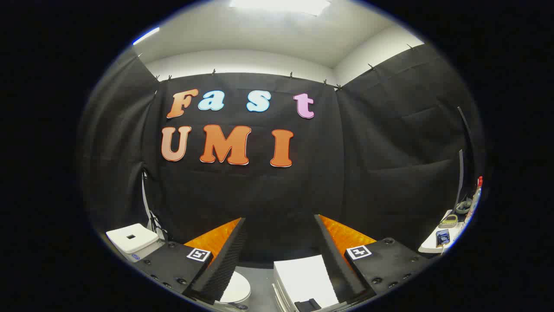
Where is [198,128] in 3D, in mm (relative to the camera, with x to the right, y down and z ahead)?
(-698, -319, 1007)

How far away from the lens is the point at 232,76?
3.543ft

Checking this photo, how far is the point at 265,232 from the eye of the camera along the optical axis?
1060 millimetres

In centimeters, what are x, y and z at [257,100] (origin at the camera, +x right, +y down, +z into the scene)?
(-21.0, -60.4, 110.7)

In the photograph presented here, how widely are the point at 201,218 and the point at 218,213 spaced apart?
0.633 ft

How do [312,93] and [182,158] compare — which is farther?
[312,93]

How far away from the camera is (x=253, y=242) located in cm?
104.0

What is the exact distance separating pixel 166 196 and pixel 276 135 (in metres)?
1.217

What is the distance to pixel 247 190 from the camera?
1.060 meters

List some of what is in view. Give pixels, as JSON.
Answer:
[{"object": "red-capped bottle", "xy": [476, 195]}, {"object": "white shelf", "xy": [428, 247]}, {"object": "white rectangular block", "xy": [305, 281]}]

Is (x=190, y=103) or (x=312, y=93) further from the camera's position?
(x=312, y=93)

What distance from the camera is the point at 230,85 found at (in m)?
1.072

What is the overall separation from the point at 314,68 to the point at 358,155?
1.519m

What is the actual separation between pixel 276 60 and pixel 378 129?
5.116 ft

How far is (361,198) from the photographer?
1000 mm

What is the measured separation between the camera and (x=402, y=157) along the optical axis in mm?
728

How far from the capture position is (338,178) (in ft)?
3.883
